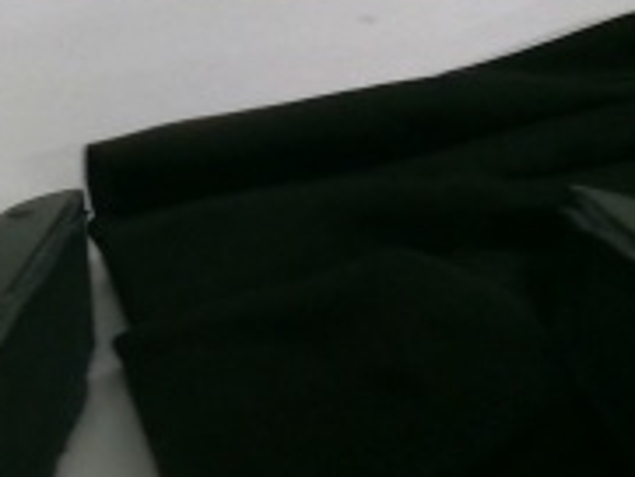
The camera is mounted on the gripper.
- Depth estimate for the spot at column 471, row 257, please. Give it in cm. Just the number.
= 10.7
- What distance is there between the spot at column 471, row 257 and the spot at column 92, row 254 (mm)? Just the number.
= 51
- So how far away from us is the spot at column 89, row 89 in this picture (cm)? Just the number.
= 12.3
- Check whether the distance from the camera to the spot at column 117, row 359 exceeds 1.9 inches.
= Yes
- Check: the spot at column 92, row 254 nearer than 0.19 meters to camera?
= Yes
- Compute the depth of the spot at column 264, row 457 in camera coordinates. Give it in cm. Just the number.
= 8.6
